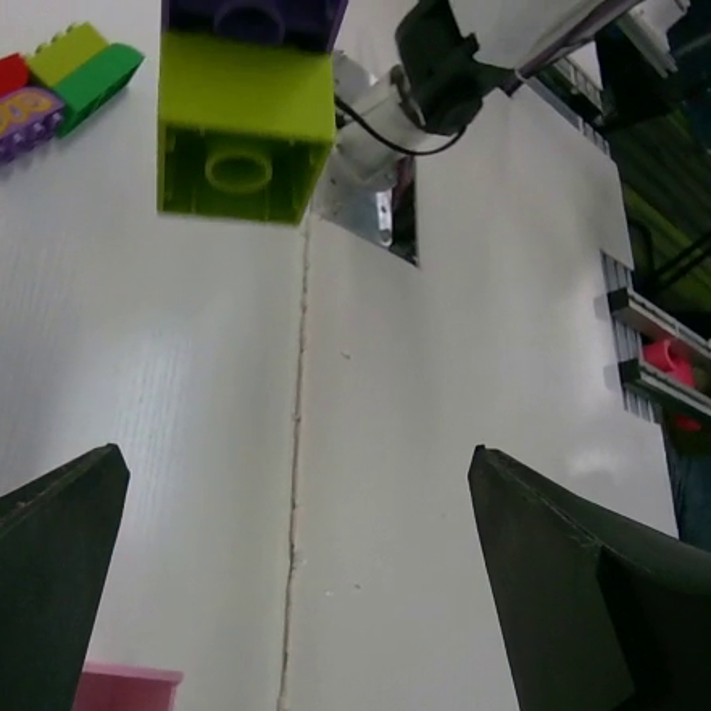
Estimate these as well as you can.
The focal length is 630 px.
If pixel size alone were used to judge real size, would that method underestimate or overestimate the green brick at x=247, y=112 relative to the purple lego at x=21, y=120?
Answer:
overestimate
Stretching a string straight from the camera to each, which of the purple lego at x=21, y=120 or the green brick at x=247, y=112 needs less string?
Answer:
the green brick
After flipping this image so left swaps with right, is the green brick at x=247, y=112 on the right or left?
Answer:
right
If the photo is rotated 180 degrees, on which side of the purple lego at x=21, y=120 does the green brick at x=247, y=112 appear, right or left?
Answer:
left
